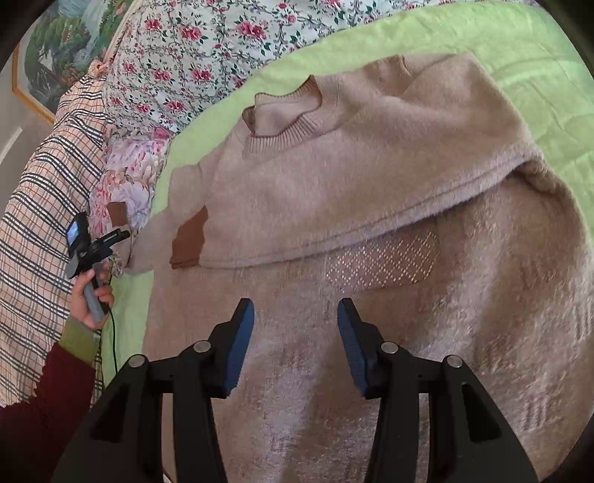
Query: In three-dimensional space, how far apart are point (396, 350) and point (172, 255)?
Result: 30.1 cm.
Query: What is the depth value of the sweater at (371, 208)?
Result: 14.3 cm.
